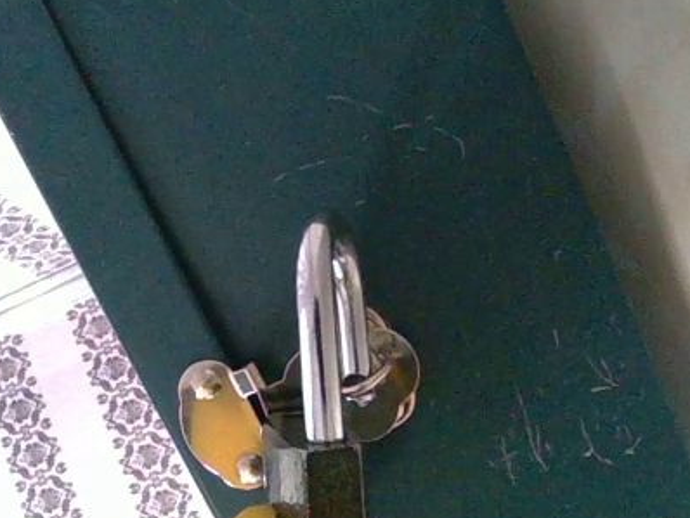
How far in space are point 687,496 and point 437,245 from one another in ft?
0.206

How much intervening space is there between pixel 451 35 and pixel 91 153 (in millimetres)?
63

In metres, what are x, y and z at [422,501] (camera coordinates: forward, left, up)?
(0.120, -0.014, -0.044)

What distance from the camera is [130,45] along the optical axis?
0.374 ft

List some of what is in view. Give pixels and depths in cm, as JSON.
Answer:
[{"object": "small black padlock", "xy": [328, 511], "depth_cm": 8.0}]

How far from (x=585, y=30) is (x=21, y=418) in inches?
34.82

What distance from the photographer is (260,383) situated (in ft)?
0.381

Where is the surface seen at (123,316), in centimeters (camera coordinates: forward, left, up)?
(11.5, 3.8, -1.0)

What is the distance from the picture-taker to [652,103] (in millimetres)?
104

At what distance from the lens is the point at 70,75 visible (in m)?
0.112

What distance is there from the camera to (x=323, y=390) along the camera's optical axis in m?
0.089

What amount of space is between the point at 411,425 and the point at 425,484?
0.035ft

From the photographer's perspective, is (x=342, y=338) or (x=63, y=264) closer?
(x=342, y=338)

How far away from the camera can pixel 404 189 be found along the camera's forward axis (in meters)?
0.118

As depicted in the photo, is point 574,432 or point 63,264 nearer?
point 574,432

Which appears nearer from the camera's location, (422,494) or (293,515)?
(293,515)

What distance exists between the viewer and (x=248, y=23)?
0.115 m

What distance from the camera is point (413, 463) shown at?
12.0 centimetres
